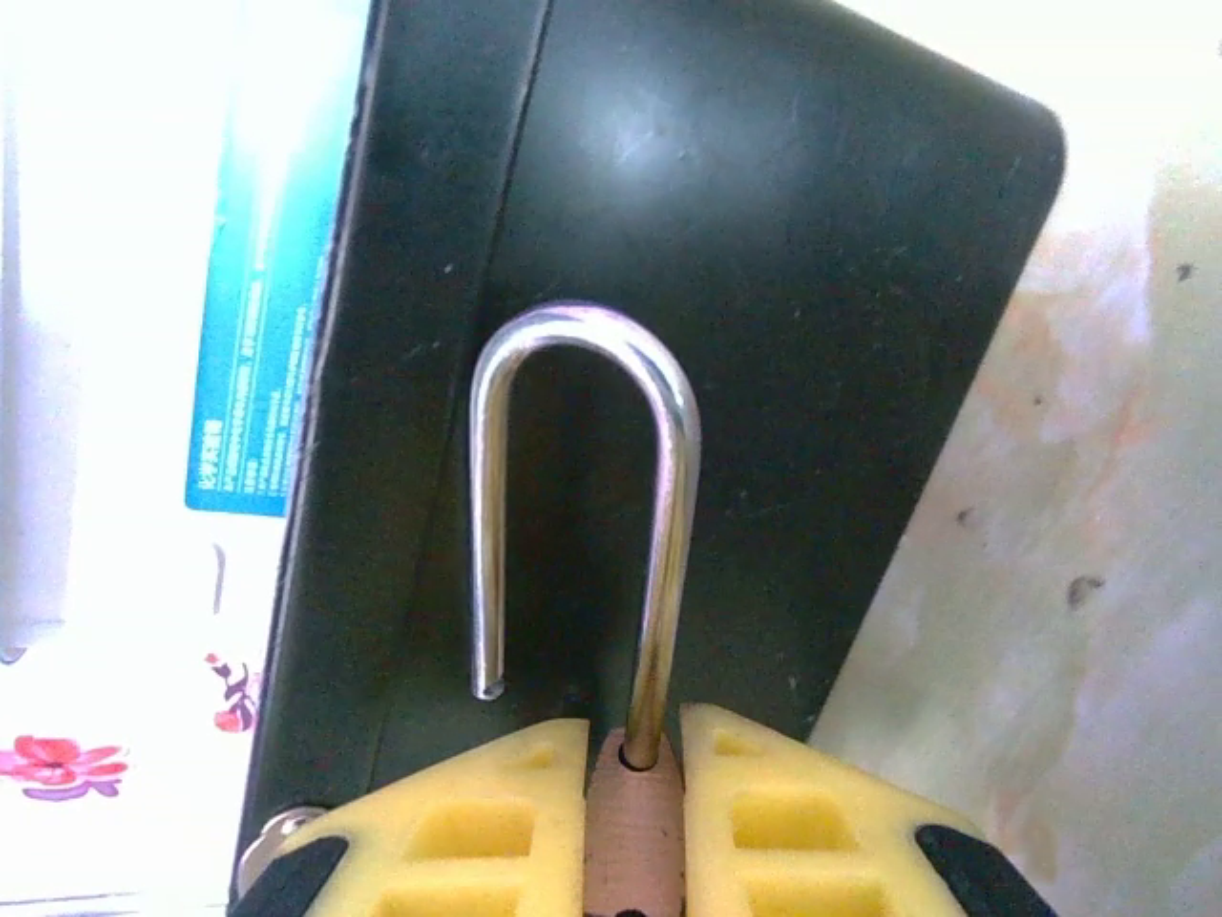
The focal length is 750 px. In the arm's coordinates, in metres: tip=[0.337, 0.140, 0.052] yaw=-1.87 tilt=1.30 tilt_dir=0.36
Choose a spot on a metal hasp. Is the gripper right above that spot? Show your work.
Metal hasp: at (596, 329)
Spot straight below the gripper: (892, 753)
Error right in the image ≈ 0.038 m (measured parallel to the ground, though from here the point appears left of the landing spot)
Error up in the image ≈ 0.034 m
Image right, in the arm's axes = (cos(yaw), sin(yaw)) = (cos(-1.87), sin(-1.87)) = (-0.295, -0.956)
Image up, in the arm's axes = (-sin(yaw), cos(yaw)) = (0.956, -0.295)
Move = error right × image right + error up × image up = 0.038 × (-0.295, -0.956) + 0.034 × (0.956, -0.295) = (0.021, -0.046) m
Goal = tip + move = (0.337, 0.140) + (0.021, -0.046) = (0.358, 0.094) m
Distance to move = √(0.021² + (-0.046)²) = 0.051 m
Lined up (within 0.02 m)? 0.051 ≥ 0.02, so no
